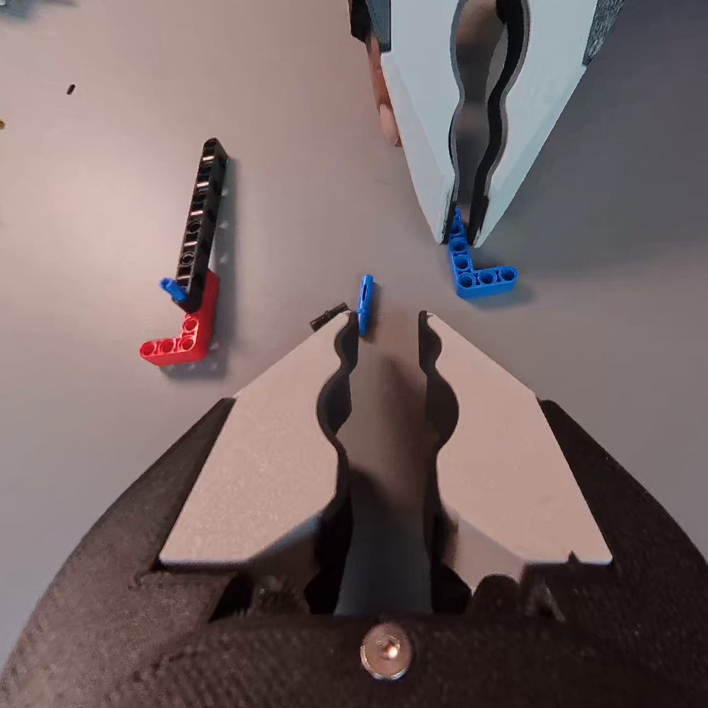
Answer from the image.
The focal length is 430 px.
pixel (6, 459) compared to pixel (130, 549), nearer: pixel (130, 549)
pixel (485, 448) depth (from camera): 81 millimetres
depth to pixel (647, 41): 196 millimetres
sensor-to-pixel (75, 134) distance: 222 millimetres
